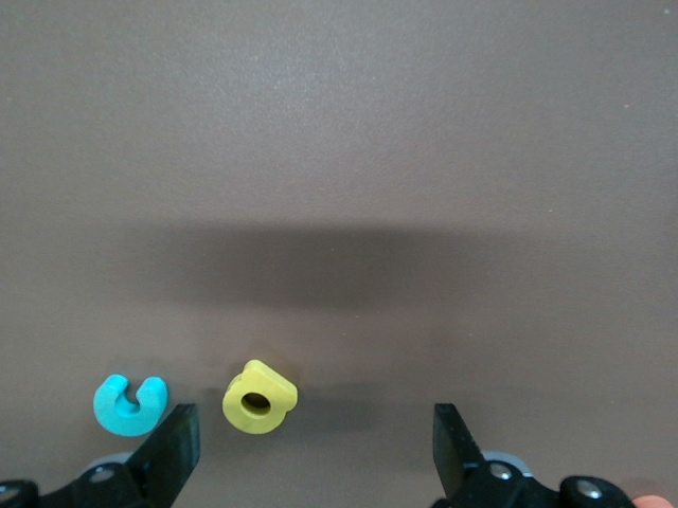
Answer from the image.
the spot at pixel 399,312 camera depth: 6.3in
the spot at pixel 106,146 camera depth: 5.6in
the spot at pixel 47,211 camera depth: 5.7in
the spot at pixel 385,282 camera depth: 6.2in
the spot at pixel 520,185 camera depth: 6.0in
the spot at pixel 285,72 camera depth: 5.5in
